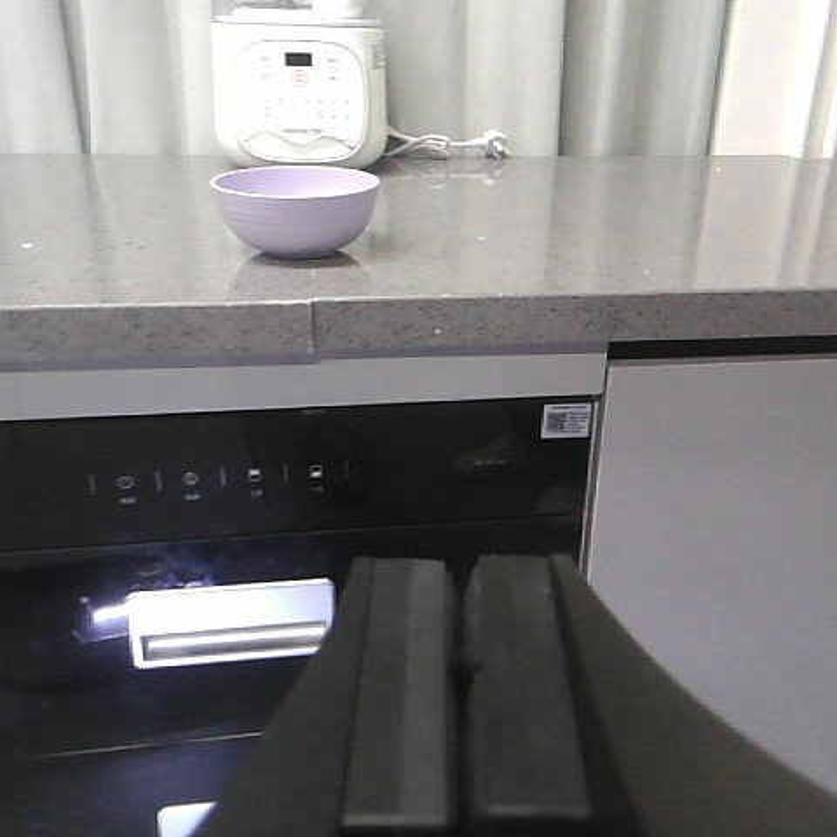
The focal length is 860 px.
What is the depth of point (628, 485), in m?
0.72
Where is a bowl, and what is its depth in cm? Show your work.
Position in the image: (292, 210)
Endpoints: (222, 211), (372, 211)
Size in pixels = 372 - 222 = 150 px
Actual size ≈ 11.6 cm
Distance from the camera = focal length · actual size / size in pixels = 860 · 11.6 / 150 = 66.5 cm
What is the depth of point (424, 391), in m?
0.66
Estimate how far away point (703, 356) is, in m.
0.69
